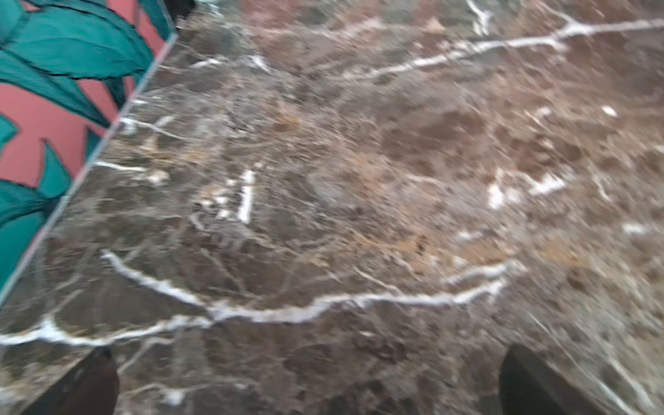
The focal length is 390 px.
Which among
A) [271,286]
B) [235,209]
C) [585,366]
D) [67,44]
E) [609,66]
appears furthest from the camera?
[67,44]

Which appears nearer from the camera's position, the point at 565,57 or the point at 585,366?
the point at 585,366

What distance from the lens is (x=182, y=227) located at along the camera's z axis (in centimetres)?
24.5

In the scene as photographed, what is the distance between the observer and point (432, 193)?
23.7 centimetres

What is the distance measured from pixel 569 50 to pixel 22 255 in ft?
1.454

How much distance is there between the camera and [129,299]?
223 millimetres

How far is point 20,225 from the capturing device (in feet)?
0.971

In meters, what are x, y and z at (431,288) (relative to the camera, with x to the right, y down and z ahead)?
(0.048, 0.036, 0.208)

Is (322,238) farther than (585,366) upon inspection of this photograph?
Yes

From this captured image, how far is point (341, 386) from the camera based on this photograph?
18.9cm

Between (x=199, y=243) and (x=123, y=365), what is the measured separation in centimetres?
6.8

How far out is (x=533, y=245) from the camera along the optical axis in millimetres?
213

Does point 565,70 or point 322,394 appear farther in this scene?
point 565,70

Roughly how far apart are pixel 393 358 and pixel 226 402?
0.078m

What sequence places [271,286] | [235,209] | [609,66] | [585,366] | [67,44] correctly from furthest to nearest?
[67,44]
[609,66]
[235,209]
[271,286]
[585,366]

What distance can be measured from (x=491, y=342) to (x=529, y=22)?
0.245 m

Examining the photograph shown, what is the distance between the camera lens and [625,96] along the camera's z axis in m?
0.258

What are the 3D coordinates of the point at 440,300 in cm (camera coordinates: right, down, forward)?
(5.2, 4.0, 20.4)

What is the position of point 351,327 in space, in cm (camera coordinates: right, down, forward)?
(0.8, 5.3, 20.2)

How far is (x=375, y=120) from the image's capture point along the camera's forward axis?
0.274 metres

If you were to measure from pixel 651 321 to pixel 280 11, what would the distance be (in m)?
0.350

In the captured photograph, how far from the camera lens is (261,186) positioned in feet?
0.837

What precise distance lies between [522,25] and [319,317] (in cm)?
26.7
